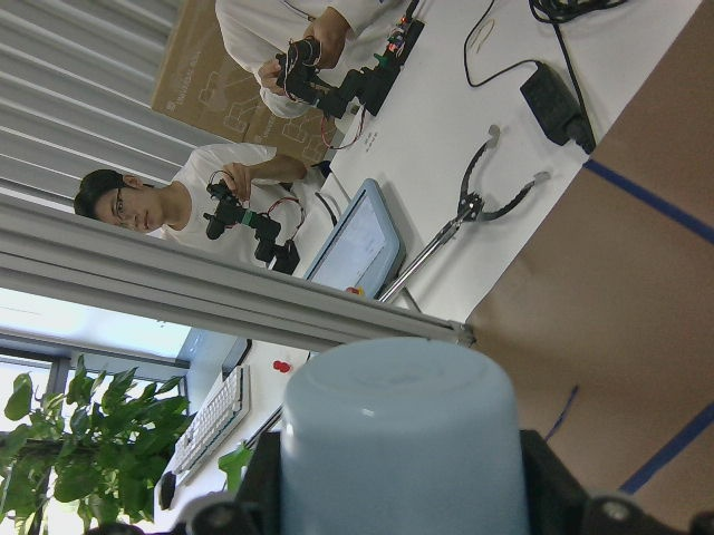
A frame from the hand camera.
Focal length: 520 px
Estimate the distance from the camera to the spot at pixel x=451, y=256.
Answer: The picture puts the spot at pixel x=451, y=256 at a depth of 759 mm.
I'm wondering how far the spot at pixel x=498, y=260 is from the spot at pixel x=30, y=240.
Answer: The distance of the spot at pixel x=30, y=240 from the spot at pixel x=498, y=260 is about 521 mm.
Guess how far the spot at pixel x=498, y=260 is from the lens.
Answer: The scene depth at the spot at pixel x=498, y=260 is 681 mm.
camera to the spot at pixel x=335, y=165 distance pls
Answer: Relative to the camera, the spot at pixel x=335, y=165 sits at a depth of 1166 mm.
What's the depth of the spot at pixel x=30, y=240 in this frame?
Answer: The spot at pixel x=30, y=240 appears at a camera distance of 366 mm.
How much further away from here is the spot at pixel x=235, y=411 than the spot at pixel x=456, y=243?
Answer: The camera's distance to the spot at pixel x=235, y=411 is greater than its distance to the spot at pixel x=456, y=243 by 445 mm.
